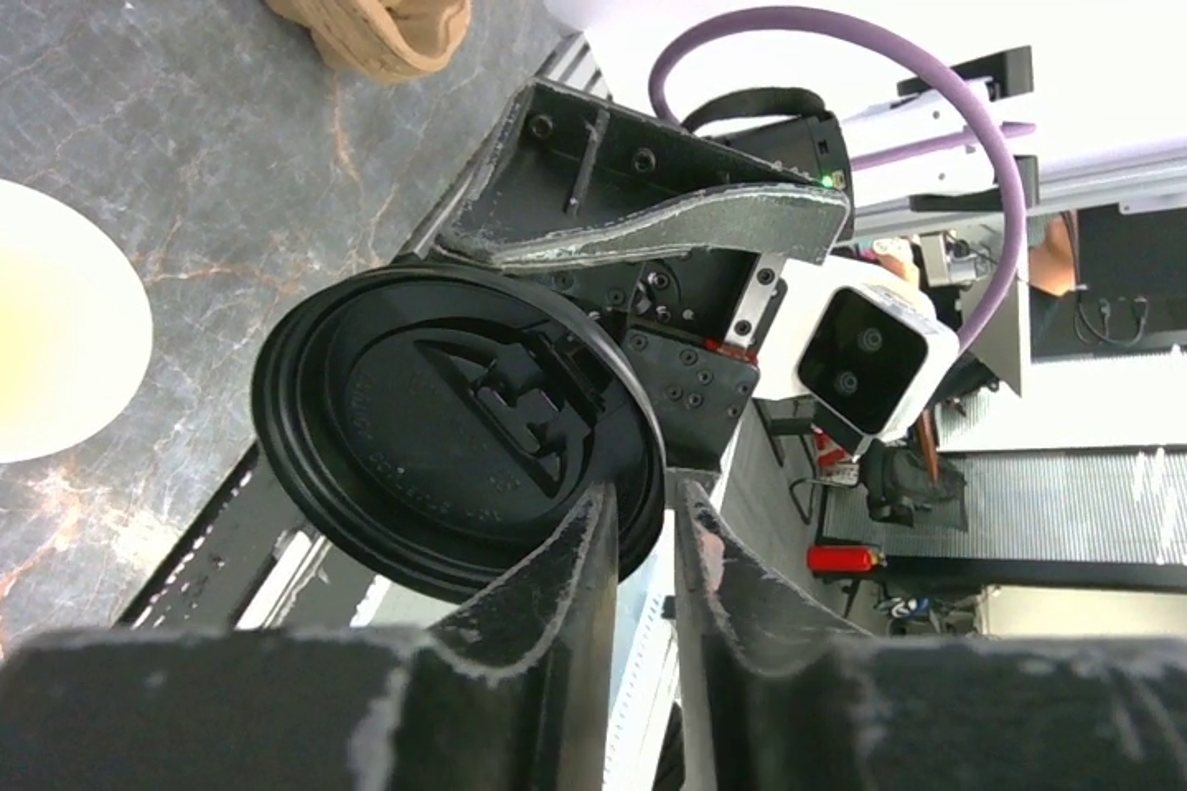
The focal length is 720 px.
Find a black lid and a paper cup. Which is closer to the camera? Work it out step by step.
Black lid: pixel (452, 404), depth ≈ 16.5 cm
Paper cup: pixel (45, 304), depth ≈ 24.6 cm
Compare the depths: 16.5 < 24.6
Closer: black lid
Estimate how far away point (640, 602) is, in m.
0.787
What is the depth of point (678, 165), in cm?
20.9
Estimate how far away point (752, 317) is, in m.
0.247
